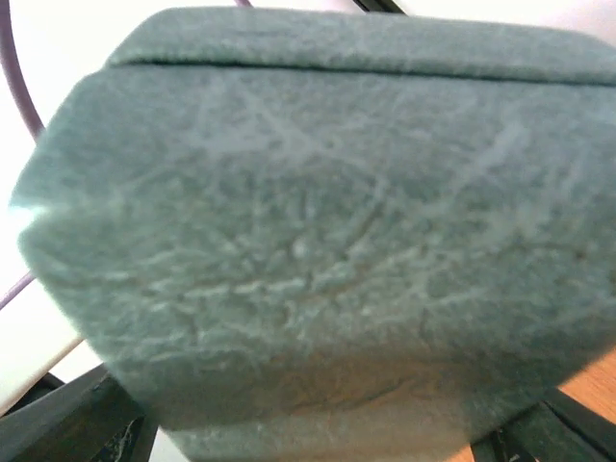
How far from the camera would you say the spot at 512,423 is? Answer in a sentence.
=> The range from the camera to the spot at 512,423 is 0.075 metres.
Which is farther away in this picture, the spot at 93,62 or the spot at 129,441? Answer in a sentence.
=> Of the two, the spot at 93,62 and the spot at 129,441, the farther is the spot at 93,62.
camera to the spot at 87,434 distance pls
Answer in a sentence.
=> The scene depth at the spot at 87,434 is 0.068 metres.
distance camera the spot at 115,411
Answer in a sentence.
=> The scene depth at the spot at 115,411 is 0.077 metres.
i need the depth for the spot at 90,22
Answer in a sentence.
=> From the lens, the spot at 90,22 is about 0.505 metres away.
